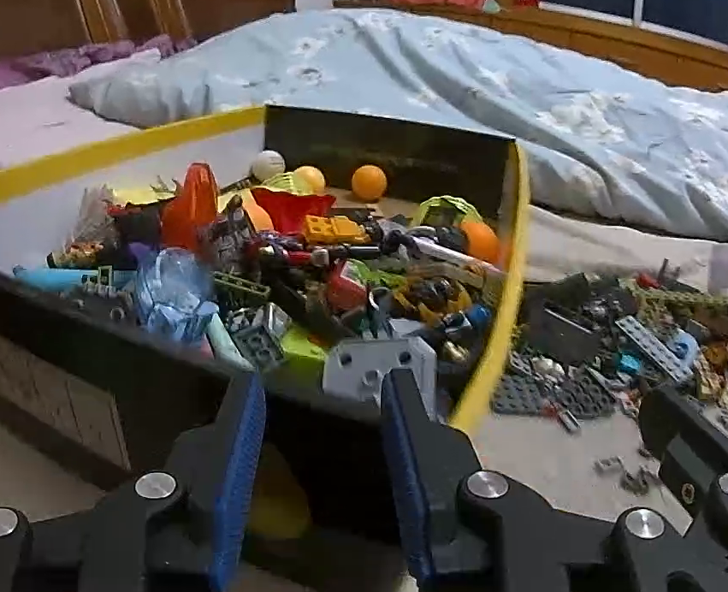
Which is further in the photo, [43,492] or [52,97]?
[52,97]

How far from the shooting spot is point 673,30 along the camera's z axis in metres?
2.235

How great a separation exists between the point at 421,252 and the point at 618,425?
151 mm

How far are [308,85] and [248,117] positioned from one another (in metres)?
0.240

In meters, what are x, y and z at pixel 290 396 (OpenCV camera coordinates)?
(-0.019, 0.026, 0.136)

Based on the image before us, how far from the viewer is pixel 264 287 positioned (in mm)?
259

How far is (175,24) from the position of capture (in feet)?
3.920

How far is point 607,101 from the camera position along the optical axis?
0.718 metres

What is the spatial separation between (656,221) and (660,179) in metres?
0.059

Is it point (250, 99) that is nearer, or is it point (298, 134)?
point (298, 134)

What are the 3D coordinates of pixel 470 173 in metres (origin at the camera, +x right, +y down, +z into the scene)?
(0.121, -0.136, 0.575)

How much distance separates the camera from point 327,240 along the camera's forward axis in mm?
276

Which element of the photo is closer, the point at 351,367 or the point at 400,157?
the point at 351,367

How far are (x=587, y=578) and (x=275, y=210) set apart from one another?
1.035 ft

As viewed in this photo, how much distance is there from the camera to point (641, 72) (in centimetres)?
203.3

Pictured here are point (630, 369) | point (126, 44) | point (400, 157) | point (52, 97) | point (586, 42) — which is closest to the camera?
point (630, 369)

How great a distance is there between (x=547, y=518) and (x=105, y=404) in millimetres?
149

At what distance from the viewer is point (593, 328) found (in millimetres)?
339

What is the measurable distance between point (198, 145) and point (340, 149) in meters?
0.177

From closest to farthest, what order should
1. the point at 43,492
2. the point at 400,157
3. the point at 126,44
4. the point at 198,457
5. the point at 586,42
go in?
the point at 198,457, the point at 43,492, the point at 400,157, the point at 126,44, the point at 586,42

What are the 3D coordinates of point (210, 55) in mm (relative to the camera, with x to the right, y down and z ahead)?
(-293, -465, 914)

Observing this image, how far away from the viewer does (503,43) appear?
0.902 m

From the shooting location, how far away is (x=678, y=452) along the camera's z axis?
0.109 m
